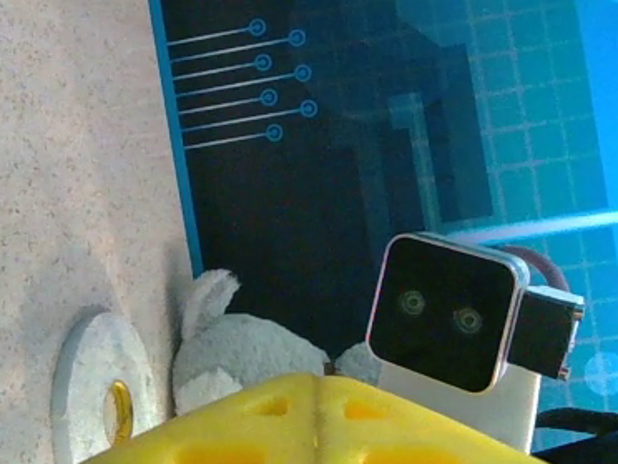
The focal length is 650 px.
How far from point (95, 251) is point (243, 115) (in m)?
0.288

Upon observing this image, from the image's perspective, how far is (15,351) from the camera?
322mm

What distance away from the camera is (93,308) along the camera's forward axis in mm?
411

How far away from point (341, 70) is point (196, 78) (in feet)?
0.499

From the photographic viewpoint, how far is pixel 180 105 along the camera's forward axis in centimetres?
67.3

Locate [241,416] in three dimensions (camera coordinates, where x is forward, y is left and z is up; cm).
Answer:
(7.9, 0.8, -2.2)

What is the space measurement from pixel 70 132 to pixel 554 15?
0.474m

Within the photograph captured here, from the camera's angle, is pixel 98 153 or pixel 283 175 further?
pixel 283 175

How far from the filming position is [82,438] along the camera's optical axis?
1.174 ft

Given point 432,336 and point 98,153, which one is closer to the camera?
point 432,336

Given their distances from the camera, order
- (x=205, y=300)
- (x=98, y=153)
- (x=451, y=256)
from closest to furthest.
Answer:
(x=451, y=256)
(x=98, y=153)
(x=205, y=300)

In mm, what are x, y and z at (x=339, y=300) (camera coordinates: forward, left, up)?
(679, -32, -69)

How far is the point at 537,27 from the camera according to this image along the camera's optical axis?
0.626 metres

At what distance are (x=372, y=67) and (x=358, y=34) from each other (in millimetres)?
37

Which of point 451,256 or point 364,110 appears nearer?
point 451,256

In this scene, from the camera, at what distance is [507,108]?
2.096 feet

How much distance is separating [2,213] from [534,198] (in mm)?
498

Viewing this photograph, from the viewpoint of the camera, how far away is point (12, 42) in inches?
13.84

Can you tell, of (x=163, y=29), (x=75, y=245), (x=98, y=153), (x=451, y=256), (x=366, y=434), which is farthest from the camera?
(x=163, y=29)

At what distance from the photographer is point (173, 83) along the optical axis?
2.201 ft

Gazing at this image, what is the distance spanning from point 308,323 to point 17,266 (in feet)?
1.277

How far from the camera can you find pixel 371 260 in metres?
0.671

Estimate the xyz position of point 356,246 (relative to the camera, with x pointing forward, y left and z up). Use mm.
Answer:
(671, -49, -14)
